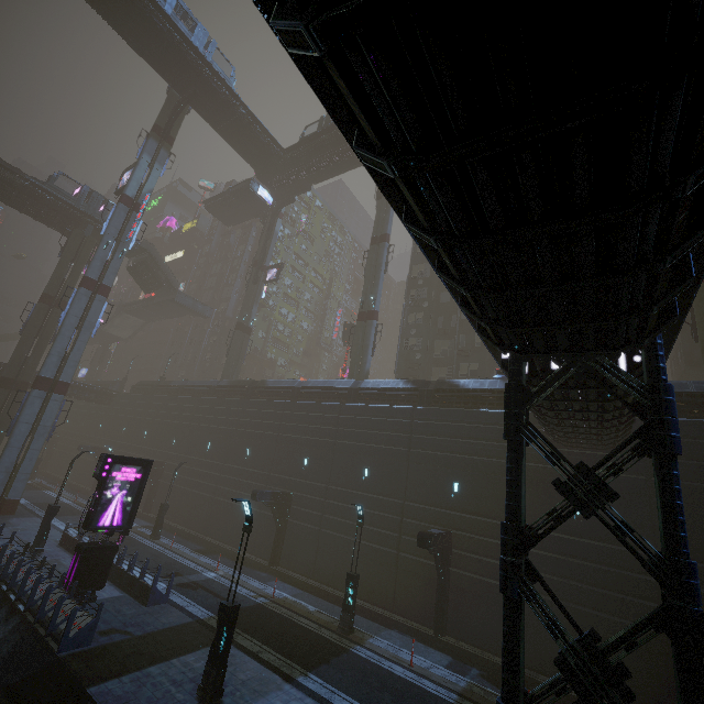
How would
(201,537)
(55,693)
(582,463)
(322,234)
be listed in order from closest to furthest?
(582,463)
(55,693)
(201,537)
(322,234)

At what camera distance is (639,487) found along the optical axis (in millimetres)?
16188

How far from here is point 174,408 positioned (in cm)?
3925

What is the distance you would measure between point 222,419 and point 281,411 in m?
7.57

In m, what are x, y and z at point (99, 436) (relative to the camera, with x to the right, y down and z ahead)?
(-34.02, 11.34, 47.44)

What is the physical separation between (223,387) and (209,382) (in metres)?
3.19

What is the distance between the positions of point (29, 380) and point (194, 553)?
26.0 metres

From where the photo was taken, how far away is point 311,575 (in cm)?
2359

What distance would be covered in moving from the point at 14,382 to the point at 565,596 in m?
47.3

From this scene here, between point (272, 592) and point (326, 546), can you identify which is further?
point (326, 546)

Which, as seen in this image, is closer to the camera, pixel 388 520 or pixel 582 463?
pixel 582 463

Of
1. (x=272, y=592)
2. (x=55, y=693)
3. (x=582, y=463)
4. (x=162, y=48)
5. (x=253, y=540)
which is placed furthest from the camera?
(x=162, y=48)

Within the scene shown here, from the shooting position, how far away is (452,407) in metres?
22.7

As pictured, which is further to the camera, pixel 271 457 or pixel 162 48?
pixel 162 48

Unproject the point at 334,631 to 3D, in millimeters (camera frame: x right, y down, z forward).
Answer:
(-800, 13135, 16516)

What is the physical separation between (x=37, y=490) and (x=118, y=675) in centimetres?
3655

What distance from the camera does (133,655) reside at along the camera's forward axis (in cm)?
1219

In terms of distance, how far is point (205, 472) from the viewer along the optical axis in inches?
1288

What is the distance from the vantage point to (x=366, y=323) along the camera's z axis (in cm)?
3422

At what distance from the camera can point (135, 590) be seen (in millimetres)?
16484

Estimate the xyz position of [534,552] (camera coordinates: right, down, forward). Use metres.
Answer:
(9.02, 9.94, 17.44)

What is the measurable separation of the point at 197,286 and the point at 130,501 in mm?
57848

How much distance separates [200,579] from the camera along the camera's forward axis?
792 inches
